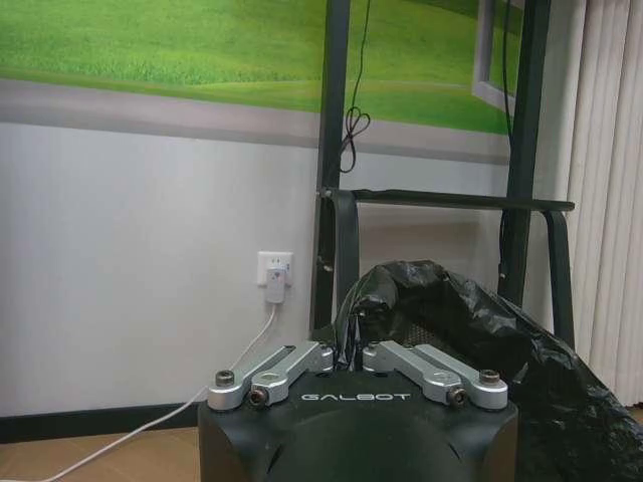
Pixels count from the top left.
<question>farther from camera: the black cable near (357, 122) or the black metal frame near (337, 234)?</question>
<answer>the black cable</answer>
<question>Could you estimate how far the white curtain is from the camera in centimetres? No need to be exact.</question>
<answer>102 centimeters</answer>
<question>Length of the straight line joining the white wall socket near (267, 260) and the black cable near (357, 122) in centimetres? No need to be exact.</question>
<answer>40 centimeters</answer>
